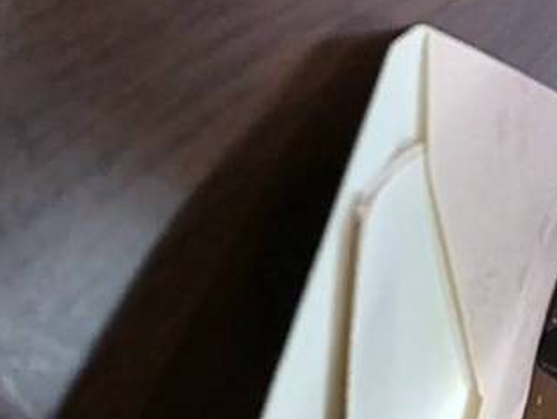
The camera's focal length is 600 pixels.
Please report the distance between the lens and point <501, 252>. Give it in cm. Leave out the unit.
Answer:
12.4
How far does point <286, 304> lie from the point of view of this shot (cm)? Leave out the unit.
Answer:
7.0
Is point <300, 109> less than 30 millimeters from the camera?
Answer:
No.
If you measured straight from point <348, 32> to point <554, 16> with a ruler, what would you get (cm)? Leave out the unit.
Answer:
8.3
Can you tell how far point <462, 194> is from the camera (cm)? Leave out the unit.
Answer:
10.1
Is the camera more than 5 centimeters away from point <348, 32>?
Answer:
Yes.
